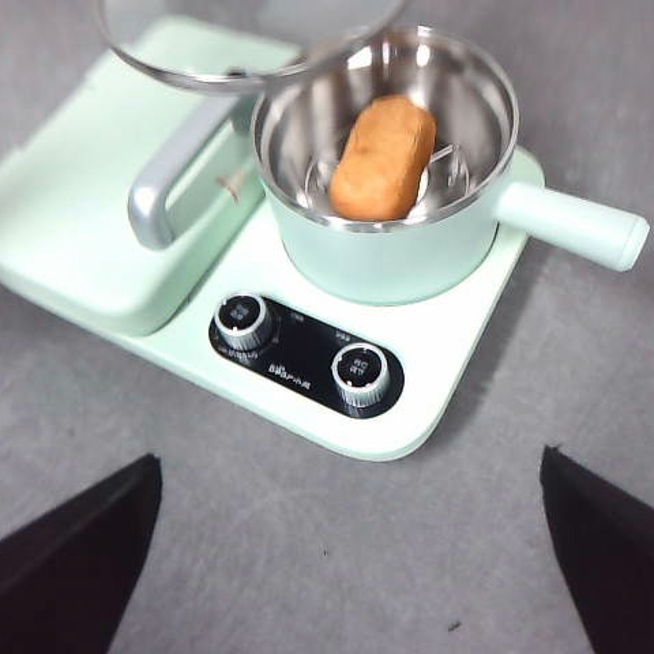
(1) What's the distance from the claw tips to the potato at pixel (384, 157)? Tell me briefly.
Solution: My estimate: 26.5 cm.
